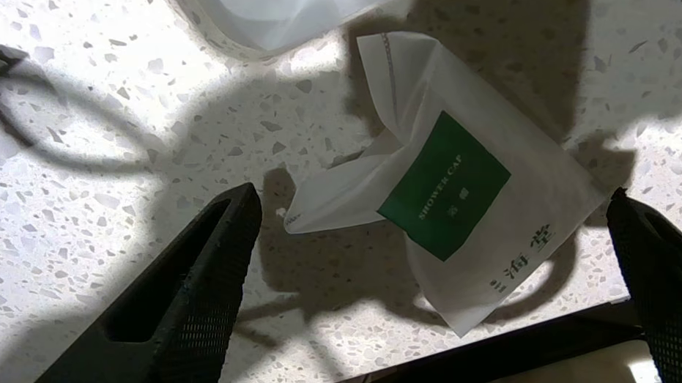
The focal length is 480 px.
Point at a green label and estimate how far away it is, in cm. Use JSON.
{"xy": [444, 181], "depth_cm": 11.3}
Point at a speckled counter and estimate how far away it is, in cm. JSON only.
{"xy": [75, 181], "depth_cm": 15.2}
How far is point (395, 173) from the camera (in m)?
0.108
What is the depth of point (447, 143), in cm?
11.1
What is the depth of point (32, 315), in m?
0.186
